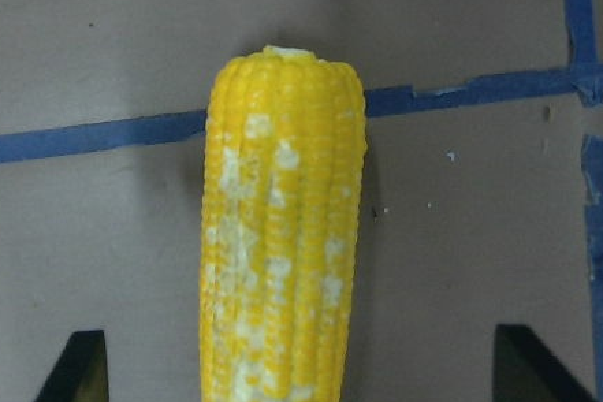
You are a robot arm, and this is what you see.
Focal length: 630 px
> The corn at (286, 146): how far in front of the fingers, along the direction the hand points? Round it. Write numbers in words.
two centimetres
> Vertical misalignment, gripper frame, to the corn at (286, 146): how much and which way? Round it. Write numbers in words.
up: five centimetres
